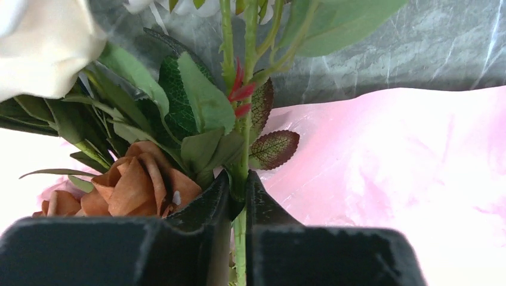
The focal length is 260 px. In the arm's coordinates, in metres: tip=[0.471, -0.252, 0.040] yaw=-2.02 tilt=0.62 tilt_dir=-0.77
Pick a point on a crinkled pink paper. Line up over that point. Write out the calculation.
Crinkled pink paper: pixel (395, 166)
Going straight down, the gripper lands at: (236, 162)
Gap right in the image: about 0.123 m
Gap up in the image: about -0.013 m
Image right, in the arm's axes = (cos(yaw), sin(yaw)) = (cos(-2.02), sin(-2.02)) = (-0.434, -0.901)
Image up, in the arm's axes = (-sin(yaw), cos(yaw)) = (0.901, -0.434)
Move = gap right * image right + gap up * image up = 0.123 * (-0.434, -0.901) + (-0.013) * (0.901, -0.434) = (-0.065, -0.105) m
Goal = tip + move = (0.471, -0.252) + (-0.065, -0.105) = (0.406, -0.357) m
Length of the move = sqrt((-0.065)^2 + (-0.105)^2) = 0.123 m
Lined up already (within 0.02 m)? 0.123 >= 0.02, so no
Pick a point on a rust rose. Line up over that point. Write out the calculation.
Rust rose: pixel (142, 187)
Going straight down, the gripper lands at: (236, 162)
Gap right in the image: about -0.050 m
Gap up in the image: about 0.008 m (as if seen from straight overhead; perspective puts the point's pixel below the landing spot)
Image right, in the arm's axes = (cos(yaw), sin(yaw)) = (cos(-2.02), sin(-2.02)) = (-0.434, -0.901)
Image up, in the arm's axes = (-sin(yaw), cos(yaw)) = (0.901, -0.434)
Move = gap right * image right + gap up * image up = -0.050 * (-0.434, -0.901) + 0.008 * (0.901, -0.434) = (0.029, 0.042) m
Goal = tip + move = (0.471, -0.252) + (0.029, 0.042) = (0.500, -0.210) m
Length of the move = sqrt(0.029^2 + 0.042^2) = 0.051 m
Lined up already (within 0.02 m)? 0.051 >= 0.02, so no
